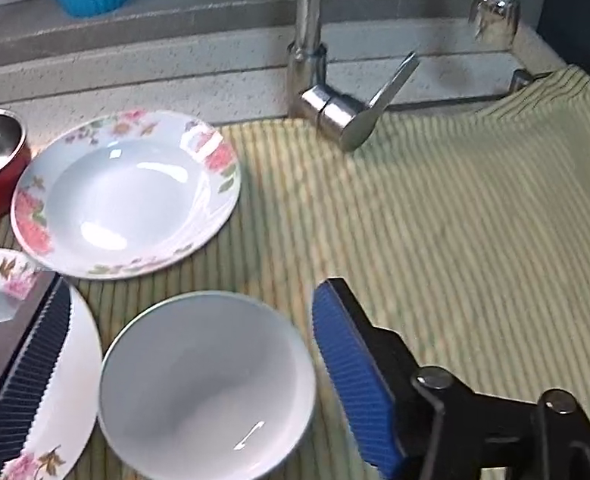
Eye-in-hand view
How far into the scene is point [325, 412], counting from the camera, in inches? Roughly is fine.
approx. 11in
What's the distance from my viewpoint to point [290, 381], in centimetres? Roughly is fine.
approx. 24cm
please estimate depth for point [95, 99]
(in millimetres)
approx. 498mm
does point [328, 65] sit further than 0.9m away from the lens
nope
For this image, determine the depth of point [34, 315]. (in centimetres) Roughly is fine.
approx. 9cm
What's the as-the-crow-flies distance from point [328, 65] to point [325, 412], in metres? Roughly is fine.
approx. 0.42m
